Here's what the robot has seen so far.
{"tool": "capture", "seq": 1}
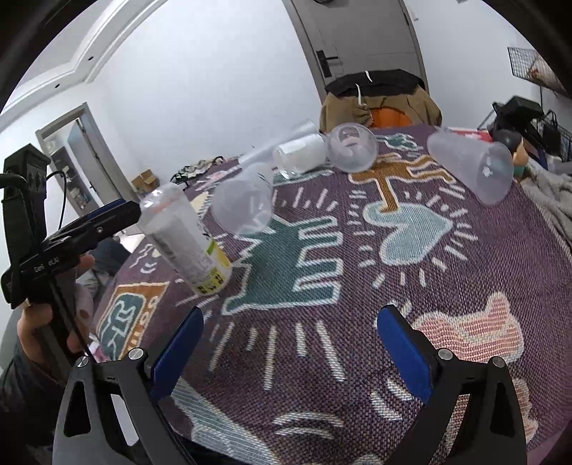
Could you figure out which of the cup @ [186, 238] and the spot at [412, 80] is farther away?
the spot at [412, 80]

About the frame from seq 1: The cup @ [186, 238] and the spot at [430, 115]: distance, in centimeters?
about 103.6 cm

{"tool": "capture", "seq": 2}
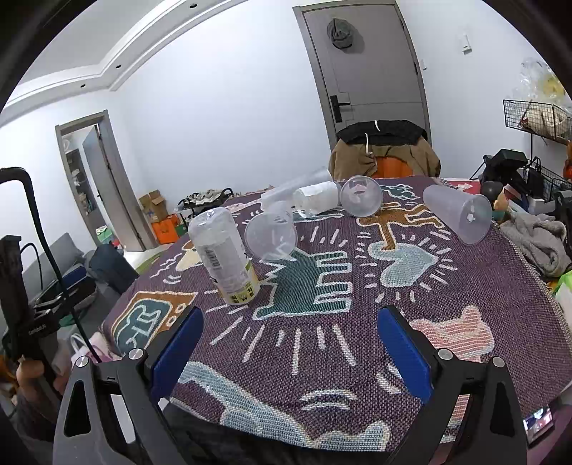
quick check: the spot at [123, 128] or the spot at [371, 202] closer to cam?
the spot at [371, 202]

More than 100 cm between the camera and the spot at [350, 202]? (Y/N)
N

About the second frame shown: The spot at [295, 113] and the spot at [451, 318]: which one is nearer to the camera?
the spot at [451, 318]

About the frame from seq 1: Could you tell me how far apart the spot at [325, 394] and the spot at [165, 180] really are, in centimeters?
about 274.2 cm

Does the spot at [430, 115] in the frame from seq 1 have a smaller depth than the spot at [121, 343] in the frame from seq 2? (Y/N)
N

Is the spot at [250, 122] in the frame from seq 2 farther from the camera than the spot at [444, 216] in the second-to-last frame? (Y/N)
Y

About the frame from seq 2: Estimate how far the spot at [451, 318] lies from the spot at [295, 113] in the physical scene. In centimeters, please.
about 182.5 cm

